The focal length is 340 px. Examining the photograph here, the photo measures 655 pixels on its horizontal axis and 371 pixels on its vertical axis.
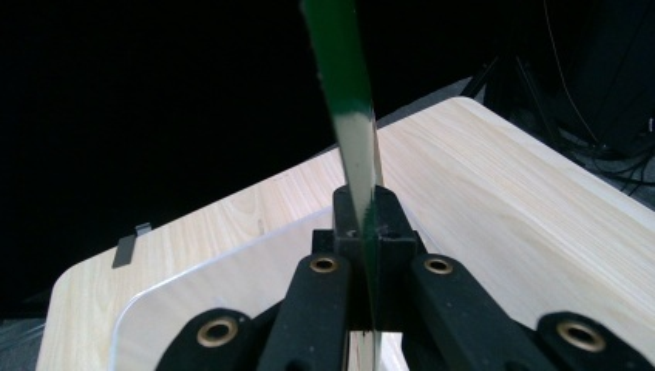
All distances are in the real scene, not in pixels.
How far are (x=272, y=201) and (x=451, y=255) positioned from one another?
221mm

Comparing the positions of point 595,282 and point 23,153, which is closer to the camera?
point 595,282

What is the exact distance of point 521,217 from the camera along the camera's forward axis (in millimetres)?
343

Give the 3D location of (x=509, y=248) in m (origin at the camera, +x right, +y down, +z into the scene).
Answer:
(0.177, 0.059, 0.322)

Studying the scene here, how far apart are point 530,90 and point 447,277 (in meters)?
1.389

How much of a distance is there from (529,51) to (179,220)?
1.309 metres

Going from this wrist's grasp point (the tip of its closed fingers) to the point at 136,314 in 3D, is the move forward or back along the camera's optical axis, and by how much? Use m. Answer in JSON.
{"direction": "forward", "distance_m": 0.141}

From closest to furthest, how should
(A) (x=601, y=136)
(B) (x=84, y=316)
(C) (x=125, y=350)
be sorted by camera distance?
1. (C) (x=125, y=350)
2. (B) (x=84, y=316)
3. (A) (x=601, y=136)

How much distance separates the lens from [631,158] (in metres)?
1.092

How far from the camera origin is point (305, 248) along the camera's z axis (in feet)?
0.971

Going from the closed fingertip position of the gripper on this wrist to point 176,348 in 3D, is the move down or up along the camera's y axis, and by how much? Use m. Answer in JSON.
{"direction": "down", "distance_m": 0.017}

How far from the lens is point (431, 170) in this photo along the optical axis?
411 mm

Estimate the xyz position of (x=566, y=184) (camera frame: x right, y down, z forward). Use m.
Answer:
(0.259, -0.002, 0.359)

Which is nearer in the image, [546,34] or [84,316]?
[84,316]

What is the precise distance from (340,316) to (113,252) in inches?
17.91

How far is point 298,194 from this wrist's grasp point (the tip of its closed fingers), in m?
0.318

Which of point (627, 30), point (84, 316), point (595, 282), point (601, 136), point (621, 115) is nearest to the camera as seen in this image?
point (595, 282)

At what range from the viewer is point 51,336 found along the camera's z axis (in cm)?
35.4

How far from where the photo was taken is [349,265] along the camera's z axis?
0.236 feet

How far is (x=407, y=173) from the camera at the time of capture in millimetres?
414

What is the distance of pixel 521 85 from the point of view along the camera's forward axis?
4.072ft

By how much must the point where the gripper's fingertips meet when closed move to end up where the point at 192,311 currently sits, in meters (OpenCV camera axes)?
(-0.125, 0.099, 0.176)

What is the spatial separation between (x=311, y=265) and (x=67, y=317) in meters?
0.425

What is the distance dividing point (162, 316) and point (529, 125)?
1.448 m

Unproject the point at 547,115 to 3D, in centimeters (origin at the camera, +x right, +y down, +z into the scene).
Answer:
(80.9, -26.1, 121.7)

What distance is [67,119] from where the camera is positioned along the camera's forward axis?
2.370 feet

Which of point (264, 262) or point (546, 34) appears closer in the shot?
point (264, 262)
